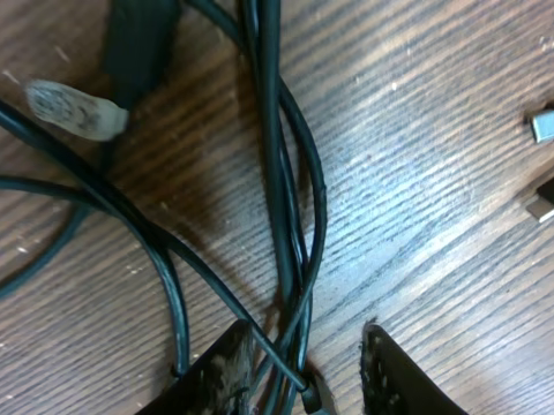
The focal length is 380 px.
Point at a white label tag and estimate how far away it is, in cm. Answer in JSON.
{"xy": [84, 114], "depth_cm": 8.9}
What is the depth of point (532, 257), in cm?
13.9
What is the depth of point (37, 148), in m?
0.088
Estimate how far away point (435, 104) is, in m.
0.104
